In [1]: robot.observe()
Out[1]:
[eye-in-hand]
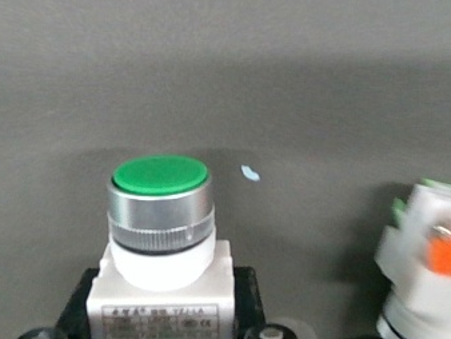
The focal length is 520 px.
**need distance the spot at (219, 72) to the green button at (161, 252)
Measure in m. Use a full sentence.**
As the crow flies, the spot at (219, 72) to the green button at (161, 252) is 0.060 metres.

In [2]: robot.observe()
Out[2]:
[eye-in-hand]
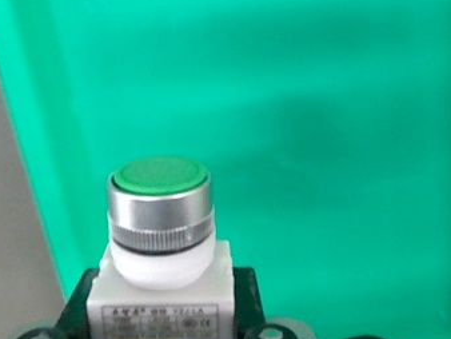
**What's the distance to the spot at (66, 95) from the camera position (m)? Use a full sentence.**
From the viewpoint of this photo, the spot at (66, 95) is 0.272 metres away.

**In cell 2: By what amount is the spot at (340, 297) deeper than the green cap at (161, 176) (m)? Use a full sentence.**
The camera's distance to the spot at (340, 297) is greater than its distance to the green cap at (161, 176) by 0.199 metres.

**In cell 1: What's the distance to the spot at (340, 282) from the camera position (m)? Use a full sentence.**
Along the camera's viewing axis, the spot at (340, 282) is 0.189 metres out.

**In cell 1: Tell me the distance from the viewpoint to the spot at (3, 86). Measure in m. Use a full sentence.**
The z-distance from the camera to the spot at (3, 86) is 0.158 metres.

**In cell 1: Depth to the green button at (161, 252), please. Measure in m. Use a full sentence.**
The distance from the camera to the green button at (161, 252) is 0.134 metres.

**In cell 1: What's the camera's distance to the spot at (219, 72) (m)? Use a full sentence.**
Measured from the camera, the spot at (219, 72) is 0.160 metres away.

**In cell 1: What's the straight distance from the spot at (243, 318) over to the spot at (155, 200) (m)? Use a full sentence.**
The segment joining the spot at (243, 318) and the spot at (155, 200) has a length of 0.037 metres.

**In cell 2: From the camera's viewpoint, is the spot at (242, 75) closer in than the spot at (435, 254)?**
Yes

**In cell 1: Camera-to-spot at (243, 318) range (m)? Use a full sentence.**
The range from the camera to the spot at (243, 318) is 0.134 metres.

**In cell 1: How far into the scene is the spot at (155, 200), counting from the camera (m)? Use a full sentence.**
Judging by eye, the spot at (155, 200) is 0.129 metres from the camera.

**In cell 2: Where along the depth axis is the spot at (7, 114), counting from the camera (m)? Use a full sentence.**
The camera sees the spot at (7, 114) at a depth of 0.279 metres.

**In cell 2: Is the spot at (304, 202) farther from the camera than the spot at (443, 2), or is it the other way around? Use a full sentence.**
Of the spot at (304, 202) and the spot at (443, 2), the one with the larger depth is the spot at (304, 202).

